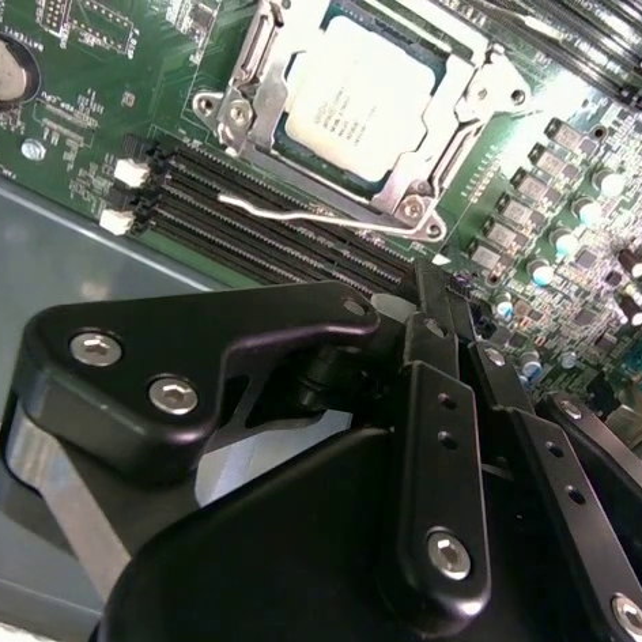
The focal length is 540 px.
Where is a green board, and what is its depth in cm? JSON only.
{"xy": [80, 124], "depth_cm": 19.5}
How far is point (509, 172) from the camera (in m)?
0.198
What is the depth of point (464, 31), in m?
0.175
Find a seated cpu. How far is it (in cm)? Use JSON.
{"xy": [358, 97], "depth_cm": 17.9}
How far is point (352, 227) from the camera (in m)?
0.210
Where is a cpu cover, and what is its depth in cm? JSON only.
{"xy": [468, 104], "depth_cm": 18.2}
